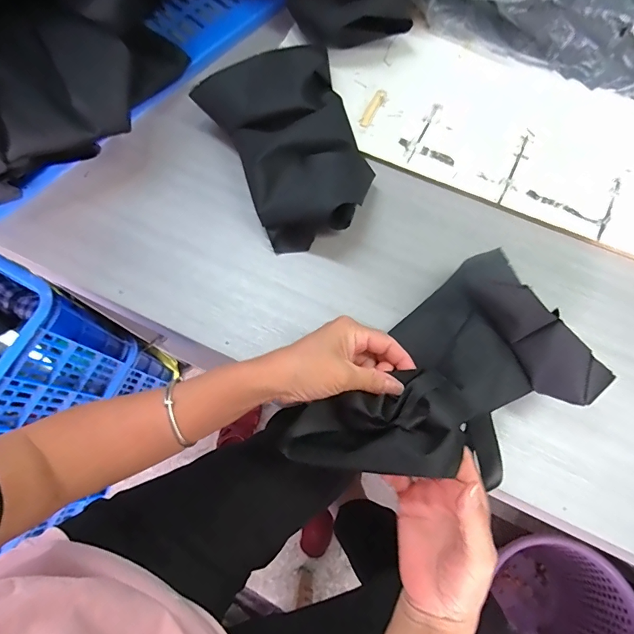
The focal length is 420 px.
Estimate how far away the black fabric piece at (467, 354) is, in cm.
36.4
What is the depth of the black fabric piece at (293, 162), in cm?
47.2
